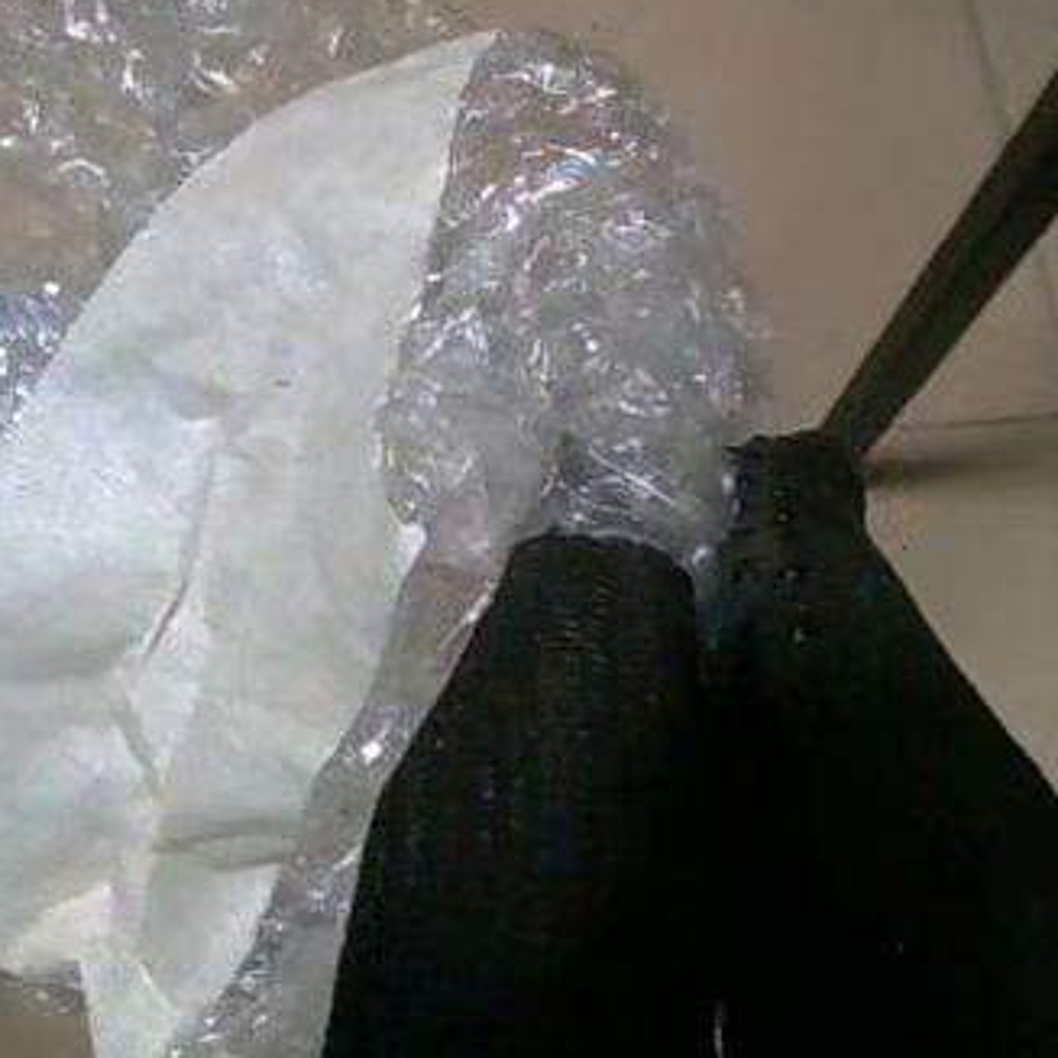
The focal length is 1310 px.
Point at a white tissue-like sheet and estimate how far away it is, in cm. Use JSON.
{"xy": [143, 645], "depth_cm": 11.4}
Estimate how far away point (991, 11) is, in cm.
86.9
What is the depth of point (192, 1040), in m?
0.11
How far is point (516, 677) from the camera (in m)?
0.07
